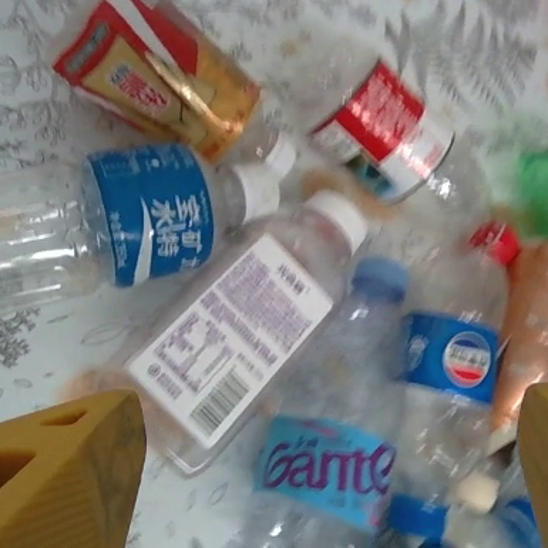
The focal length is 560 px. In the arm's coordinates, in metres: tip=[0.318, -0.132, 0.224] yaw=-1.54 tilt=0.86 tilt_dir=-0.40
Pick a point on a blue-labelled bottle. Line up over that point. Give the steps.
Blue-labelled bottle: at (328, 456)
Where the gripper would land: (159, 399)
Gap right in the image ≈ 0.072 m
Gap up in the image ≈ -0.025 m
Image right, in the arm's axes = (cos(yaw), sin(yaw)) = (cos(-1.54), sin(-1.54)) = (0.031, -1.000)
Image up, in the arm's axes = (-sin(yaw), cos(yaw)) = (1.000, 0.031)
Move = gap right * image right + gap up * image up = 0.072 * (0.031, -1.000) + (-0.025) * (1.000, 0.031) = (-0.023, -0.073) m
Goal = tip + move = (0.318, -0.132) + (-0.023, -0.073) = (0.295, -0.205) m
Length of the move = sqrt((-0.023)^2 + (-0.073)^2) = 0.077 m
Already lined up (within 0.02 m)? 0.077 >= 0.02, so no
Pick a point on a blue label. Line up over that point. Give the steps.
Blue label: at (153, 188)
Where the gripper would land: (159, 399)
Gap right in the image ≈ -0.013 m
Gap up in the image ≈ 0.088 m
Image right, in the arm's axes = (cos(yaw), sin(yaw)) = (cos(-1.54), sin(-1.54)) = (0.031, -1.000)
Image up, in the arm's axes = (-sin(yaw), cos(yaw)) = (1.000, 0.031)
Move = gap right * image right + gap up * image up = -0.013 * (0.031, -1.000) + 0.088 * (1.000, 0.031) = (0.088, 0.016) m
Goal = tip + move = (0.318, -0.132) + (0.088, 0.016) = (0.406, -0.116) m
Length of the move = sqrt(0.088^2 + 0.016^2) = 0.089 m
Already lined up (within 0.02 m)? 0.089 >= 0.02, so no
